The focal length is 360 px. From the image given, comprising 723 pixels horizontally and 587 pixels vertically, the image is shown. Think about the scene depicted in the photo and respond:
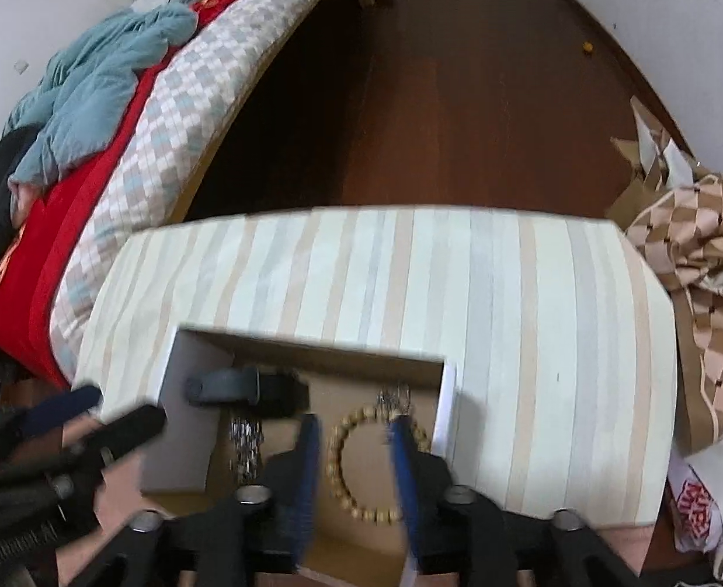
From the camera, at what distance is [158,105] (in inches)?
19.47

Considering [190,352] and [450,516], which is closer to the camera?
[450,516]

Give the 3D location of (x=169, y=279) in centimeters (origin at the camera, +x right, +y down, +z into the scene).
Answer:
(-19.4, -1.8, 33.0)

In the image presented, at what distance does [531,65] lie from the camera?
0.962m

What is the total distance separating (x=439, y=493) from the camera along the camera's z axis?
0.072 meters

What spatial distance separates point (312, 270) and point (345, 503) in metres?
0.174

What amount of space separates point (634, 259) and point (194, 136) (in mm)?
576

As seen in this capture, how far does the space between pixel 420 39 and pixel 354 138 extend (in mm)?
664

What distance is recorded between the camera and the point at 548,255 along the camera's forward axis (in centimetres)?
23.2

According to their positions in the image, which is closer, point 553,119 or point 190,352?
point 190,352

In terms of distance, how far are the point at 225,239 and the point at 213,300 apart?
2.52 inches

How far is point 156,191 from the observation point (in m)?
0.440

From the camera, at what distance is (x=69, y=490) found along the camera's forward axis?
2.79 inches

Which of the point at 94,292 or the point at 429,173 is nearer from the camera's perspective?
the point at 94,292

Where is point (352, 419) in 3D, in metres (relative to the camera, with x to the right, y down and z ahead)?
(-0.006, 0.080, 0.220)

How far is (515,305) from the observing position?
8.89 inches

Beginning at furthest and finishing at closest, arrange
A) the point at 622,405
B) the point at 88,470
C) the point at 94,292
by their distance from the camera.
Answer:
the point at 94,292
the point at 622,405
the point at 88,470

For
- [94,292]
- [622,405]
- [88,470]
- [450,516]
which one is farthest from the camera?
[94,292]

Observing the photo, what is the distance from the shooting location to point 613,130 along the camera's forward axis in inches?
30.45

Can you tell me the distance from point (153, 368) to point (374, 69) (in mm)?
1248

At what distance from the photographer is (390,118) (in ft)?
3.200

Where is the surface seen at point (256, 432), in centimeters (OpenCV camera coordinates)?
(-7.5, 9.8, 23.5)

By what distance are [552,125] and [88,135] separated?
1079mm
